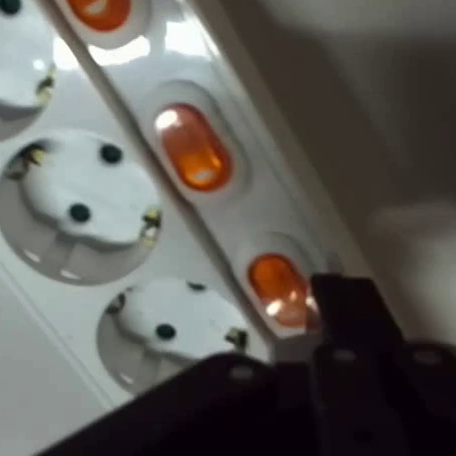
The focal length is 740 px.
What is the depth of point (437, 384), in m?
0.120
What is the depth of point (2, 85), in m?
0.168
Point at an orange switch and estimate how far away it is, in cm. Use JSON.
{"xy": [276, 281], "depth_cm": 17.4}
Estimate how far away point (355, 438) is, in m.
0.097
